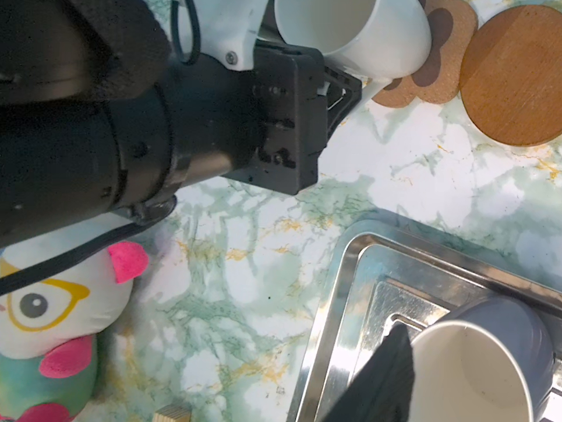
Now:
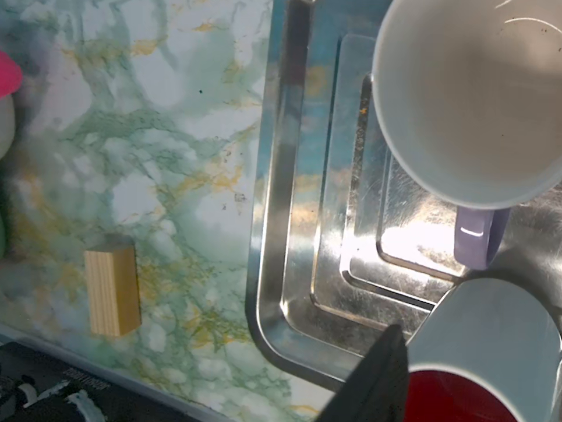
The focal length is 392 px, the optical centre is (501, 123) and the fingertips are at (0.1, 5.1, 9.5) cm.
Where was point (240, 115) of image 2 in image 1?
[294, 323]
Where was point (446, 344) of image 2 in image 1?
out of view
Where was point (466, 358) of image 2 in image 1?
out of view
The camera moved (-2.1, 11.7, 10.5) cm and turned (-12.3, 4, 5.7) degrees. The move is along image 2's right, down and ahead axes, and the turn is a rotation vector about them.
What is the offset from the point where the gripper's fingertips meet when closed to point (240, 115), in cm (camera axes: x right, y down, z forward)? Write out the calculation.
Match in image 1: (294, 323)
Lens distortion: small, but non-square pixels can throw off triangulation
Estimated depth: about 27.3 cm
Right of the camera = (x - centre x) * depth / focal length = (240 - 501) * 27.3 / 392 = -18.2 cm
Down from the camera = (y - centre y) * depth / focal length = (115 - 123) * 27.3 / 392 = -0.6 cm
Offset = (right, down, depth) - fingertips = (-18.2, -0.6, 27.3) - (0.1, 5.1, 9.5) = (-18.3, -5.7, 17.8) cm
Between the fingers? no
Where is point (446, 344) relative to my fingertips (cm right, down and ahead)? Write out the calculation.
Match in image 1: out of view, so can't triangulate
Estimated depth: about 16.5 cm
Right of the camera: about -2.3 cm
Down from the camera: about 8.7 cm
Offset = (right, down, depth) - fingertips = (-2.3, 8.7, 16.5) - (0.1, 5.1, 9.5) = (-2.4, 3.6, 7.0) cm
Between the fingers? no
